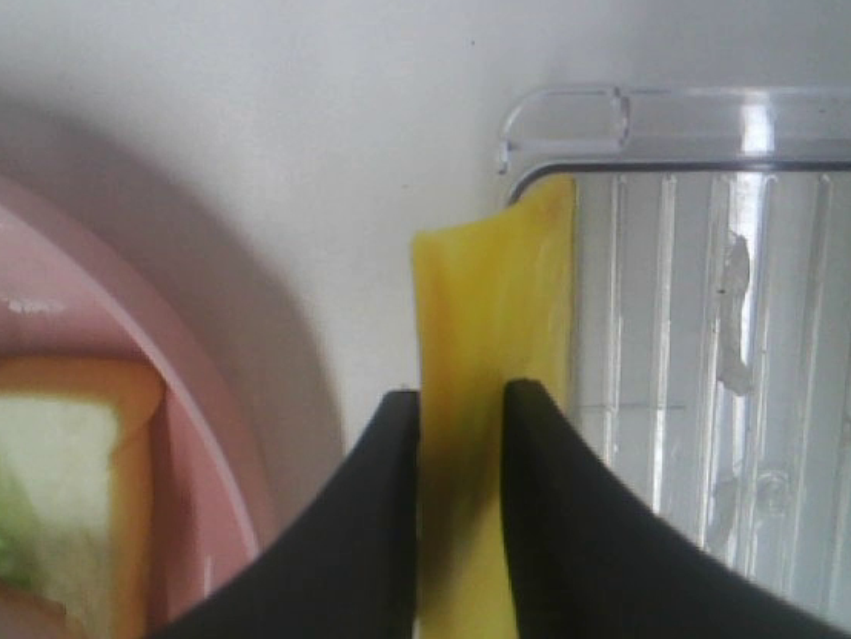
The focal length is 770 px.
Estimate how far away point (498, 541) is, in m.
0.12
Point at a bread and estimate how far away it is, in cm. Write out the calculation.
Location: (52, 427)
Endpoints: (47, 598), (61, 358)
Size in the image = √((61 − 47)² + (598 − 358)²) = 240 px
True size ≈ 5.2 cm
Distance = focal length × true size / size in the image = 770 × 5.2 / 240 = 16.7 cm
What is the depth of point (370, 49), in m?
0.17
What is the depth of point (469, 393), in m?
0.11
